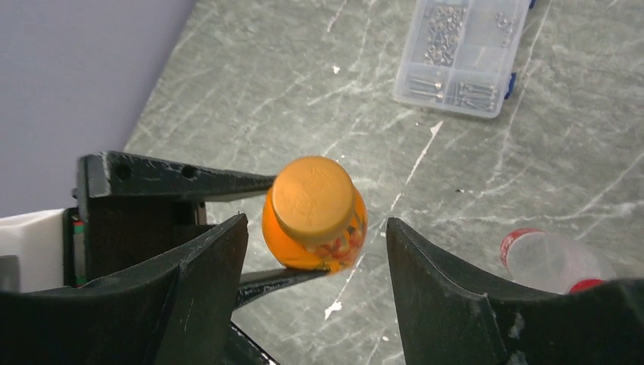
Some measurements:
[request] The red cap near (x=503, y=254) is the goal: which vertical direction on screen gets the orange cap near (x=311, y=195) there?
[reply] down
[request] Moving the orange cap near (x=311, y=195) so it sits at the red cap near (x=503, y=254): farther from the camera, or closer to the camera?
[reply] farther
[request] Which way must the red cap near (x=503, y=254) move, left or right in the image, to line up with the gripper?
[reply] left
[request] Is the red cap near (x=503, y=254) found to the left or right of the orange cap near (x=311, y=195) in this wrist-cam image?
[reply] right
